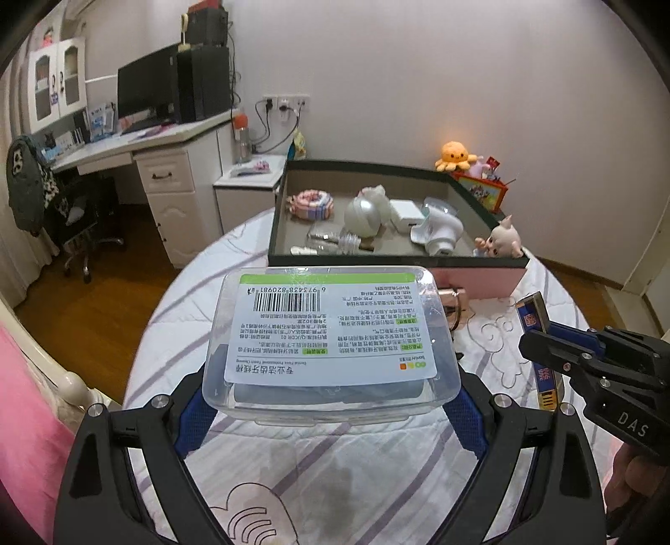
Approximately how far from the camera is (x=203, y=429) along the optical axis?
0.073m

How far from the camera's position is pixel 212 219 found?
1.127 meters

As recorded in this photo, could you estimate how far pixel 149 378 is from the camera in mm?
165

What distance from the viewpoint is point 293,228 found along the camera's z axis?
12.80 inches

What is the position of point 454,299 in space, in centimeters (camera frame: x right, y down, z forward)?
(10.4, 2.0, 19.7)

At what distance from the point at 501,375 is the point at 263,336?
224 mm

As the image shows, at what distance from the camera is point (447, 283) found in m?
0.233

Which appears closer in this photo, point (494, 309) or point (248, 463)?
point (248, 463)

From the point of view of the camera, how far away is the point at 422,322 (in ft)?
0.297

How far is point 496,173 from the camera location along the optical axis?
117.7cm

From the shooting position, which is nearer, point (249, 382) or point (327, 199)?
point (249, 382)

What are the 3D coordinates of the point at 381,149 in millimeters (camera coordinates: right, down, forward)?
(275, -666, 1222)

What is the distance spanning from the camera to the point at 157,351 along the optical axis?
0.604 ft

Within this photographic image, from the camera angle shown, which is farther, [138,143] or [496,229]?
[138,143]

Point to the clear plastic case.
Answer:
[330, 335]

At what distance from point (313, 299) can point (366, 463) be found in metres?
0.130

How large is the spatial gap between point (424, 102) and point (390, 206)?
1114 millimetres

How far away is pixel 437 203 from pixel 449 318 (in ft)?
0.697
